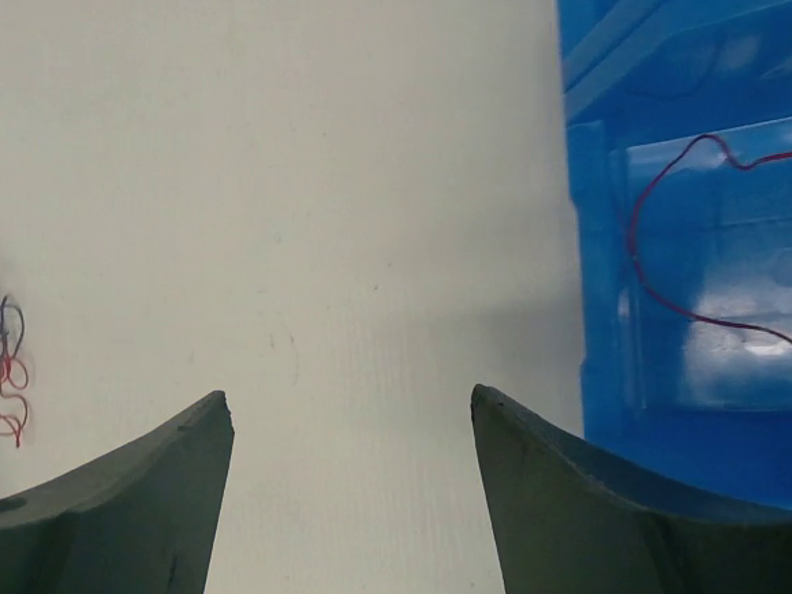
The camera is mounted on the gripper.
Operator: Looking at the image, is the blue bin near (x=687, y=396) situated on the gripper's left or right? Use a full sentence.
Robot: The side of the gripper that the blue bin near (x=687, y=396) is on is the right.
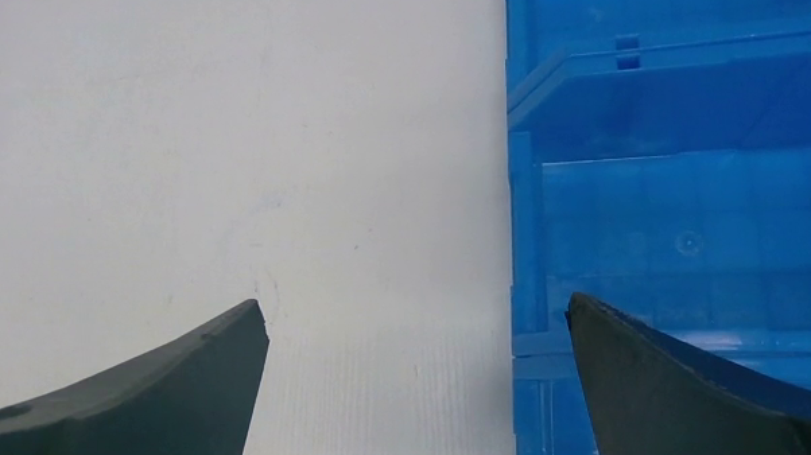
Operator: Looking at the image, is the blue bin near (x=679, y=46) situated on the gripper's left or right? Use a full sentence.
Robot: The side of the gripper that the blue bin near (x=679, y=46) is on is the right.
